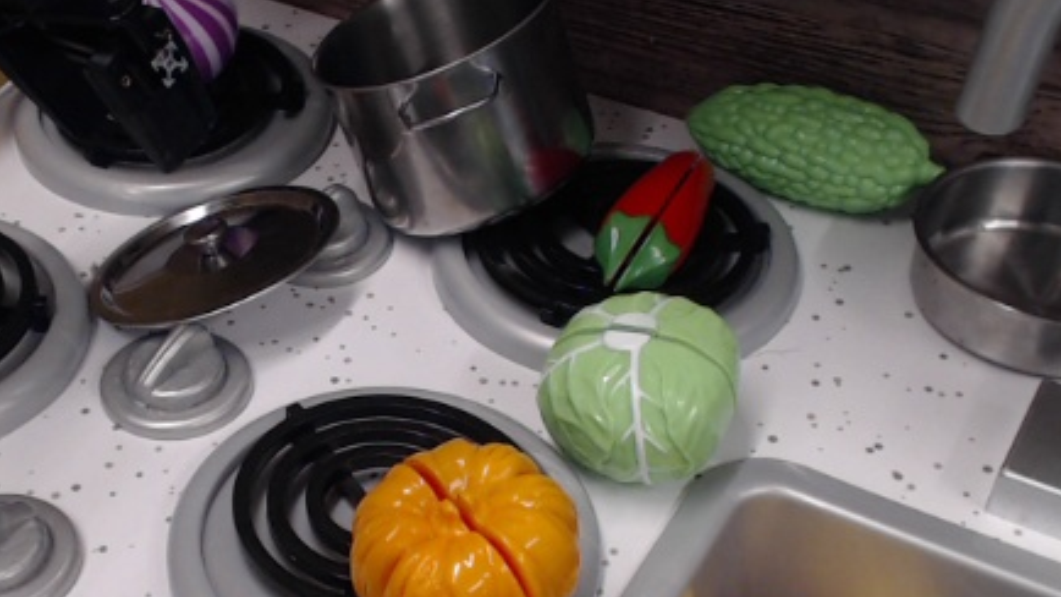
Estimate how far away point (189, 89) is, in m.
0.48
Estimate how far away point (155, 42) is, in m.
0.44
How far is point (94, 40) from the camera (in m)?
0.46
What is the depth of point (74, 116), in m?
0.52
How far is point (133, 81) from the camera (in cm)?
45.1
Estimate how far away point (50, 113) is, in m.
0.52
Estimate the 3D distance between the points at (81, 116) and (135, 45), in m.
0.08
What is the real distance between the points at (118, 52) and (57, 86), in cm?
7.4
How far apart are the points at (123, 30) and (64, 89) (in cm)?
7.6
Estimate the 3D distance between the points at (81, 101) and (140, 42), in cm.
8.6
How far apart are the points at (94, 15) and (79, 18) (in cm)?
0.8
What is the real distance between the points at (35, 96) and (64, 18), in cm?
6.8
